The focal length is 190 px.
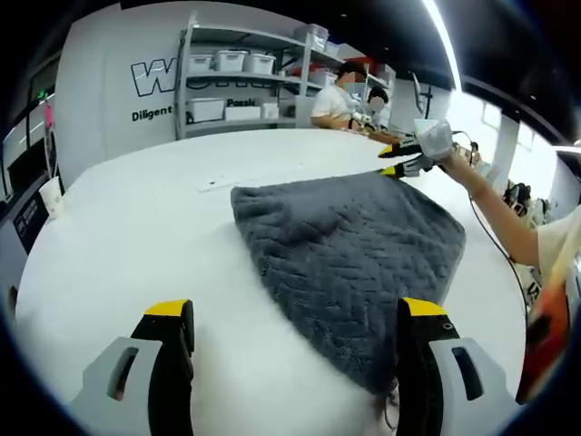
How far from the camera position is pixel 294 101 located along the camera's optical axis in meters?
2.64

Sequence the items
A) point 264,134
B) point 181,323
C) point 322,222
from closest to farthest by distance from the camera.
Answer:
point 181,323 < point 322,222 < point 264,134

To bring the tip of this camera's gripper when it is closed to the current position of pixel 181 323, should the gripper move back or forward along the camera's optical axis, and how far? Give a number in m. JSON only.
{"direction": "back", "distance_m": 0.050}

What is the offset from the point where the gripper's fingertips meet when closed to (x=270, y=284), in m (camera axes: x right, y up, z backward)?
(-0.017, -0.005, -0.029)

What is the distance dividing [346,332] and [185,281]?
145mm

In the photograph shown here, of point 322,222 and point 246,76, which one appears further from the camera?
point 246,76

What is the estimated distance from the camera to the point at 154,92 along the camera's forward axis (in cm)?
141.5

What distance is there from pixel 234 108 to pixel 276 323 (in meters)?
2.30

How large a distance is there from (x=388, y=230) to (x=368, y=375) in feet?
0.60

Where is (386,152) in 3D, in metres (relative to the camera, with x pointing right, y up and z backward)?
(0.216, 0.155, -0.397)

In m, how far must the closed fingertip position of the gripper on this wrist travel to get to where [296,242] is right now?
0.07

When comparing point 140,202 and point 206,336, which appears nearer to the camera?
point 206,336

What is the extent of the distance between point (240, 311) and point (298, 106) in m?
1.72

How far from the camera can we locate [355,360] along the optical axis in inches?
3.89

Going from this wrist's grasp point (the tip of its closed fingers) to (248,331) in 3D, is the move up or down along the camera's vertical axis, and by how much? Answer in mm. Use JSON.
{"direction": "down", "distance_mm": 35}

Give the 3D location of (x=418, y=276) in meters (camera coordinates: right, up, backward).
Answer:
(0.130, -0.061, -0.165)

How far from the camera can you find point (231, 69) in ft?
4.71

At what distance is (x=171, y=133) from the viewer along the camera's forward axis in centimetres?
182.8

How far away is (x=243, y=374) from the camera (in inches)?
3.71

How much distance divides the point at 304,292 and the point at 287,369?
0.209 feet

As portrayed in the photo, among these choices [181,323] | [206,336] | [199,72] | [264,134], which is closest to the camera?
[181,323]

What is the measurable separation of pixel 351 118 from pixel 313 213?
1.37m

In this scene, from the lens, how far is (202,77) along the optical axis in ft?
4.69

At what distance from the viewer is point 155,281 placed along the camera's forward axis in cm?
14.3

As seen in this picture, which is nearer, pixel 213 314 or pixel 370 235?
pixel 213 314

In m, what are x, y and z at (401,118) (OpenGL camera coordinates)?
(2.926, 2.713, -4.143)

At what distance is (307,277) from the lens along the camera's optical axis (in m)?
0.16
